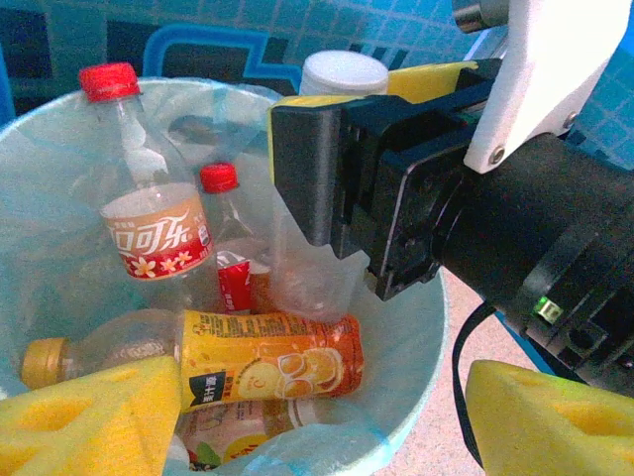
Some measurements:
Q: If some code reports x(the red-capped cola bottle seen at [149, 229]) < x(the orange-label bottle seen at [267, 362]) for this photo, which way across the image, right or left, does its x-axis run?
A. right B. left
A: A
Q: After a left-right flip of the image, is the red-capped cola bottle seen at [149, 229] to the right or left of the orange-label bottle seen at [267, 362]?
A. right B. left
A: A
